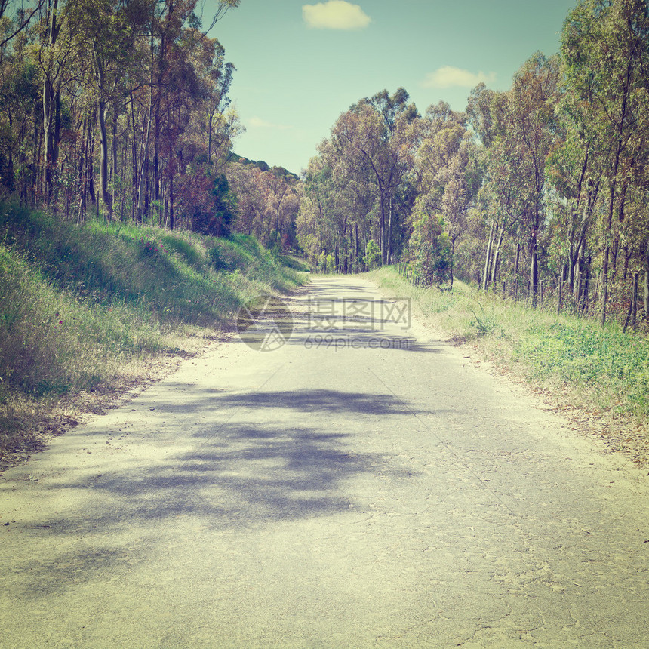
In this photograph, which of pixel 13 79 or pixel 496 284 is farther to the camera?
pixel 496 284

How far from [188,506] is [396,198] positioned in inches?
2348

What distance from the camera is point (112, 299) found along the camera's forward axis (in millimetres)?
12500

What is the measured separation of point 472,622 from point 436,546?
0.79m

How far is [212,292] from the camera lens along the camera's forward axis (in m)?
18.0

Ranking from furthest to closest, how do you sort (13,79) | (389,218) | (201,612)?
1. (389,218)
2. (13,79)
3. (201,612)

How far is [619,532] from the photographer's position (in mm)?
4043

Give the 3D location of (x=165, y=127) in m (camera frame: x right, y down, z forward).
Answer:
(-10.51, -13.05, 34.91)

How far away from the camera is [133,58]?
25.0 meters

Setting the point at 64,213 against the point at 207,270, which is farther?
the point at 207,270

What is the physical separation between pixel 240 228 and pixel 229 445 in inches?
2142

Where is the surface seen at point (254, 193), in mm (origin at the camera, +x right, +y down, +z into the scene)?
(-8730, -16374, 66000)

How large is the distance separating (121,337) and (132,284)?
3797mm

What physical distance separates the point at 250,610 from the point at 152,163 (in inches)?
1732

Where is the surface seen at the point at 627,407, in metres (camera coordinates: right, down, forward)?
(3.93, 1.07, 6.85)

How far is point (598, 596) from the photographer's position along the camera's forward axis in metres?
3.22

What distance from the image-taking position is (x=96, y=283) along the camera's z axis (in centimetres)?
1268

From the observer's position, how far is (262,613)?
3.00 meters

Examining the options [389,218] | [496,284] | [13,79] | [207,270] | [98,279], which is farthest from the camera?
[389,218]

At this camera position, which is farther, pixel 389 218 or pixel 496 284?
pixel 389 218

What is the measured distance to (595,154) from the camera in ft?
84.7

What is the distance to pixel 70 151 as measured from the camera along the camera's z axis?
37.1 meters

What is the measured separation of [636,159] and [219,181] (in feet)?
81.1
